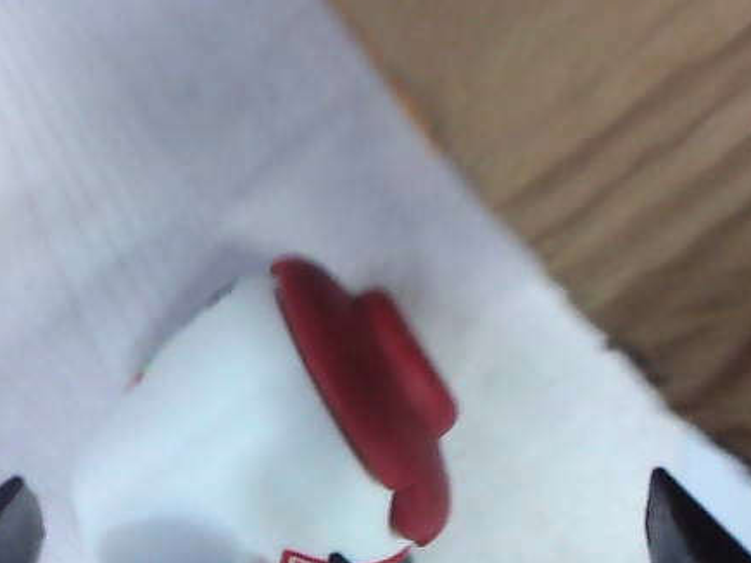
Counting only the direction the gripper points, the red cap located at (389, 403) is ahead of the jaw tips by 5.1 cm.
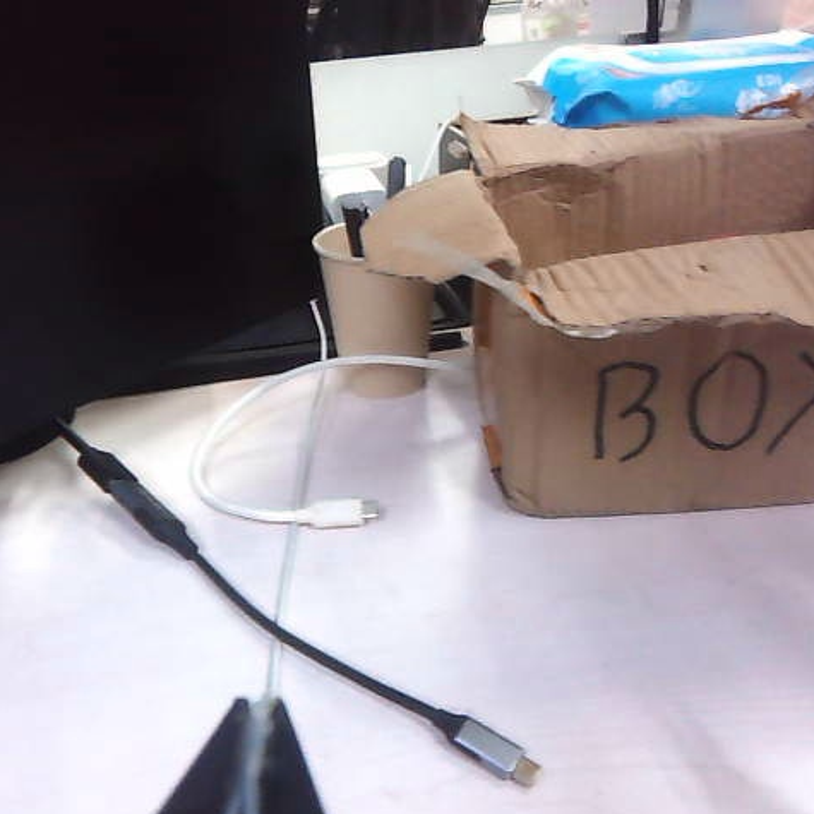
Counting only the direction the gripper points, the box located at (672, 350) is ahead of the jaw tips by 23.5 cm.
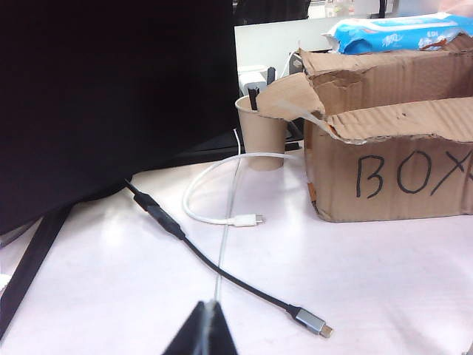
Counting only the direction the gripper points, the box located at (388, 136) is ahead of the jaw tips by 17.1 cm.
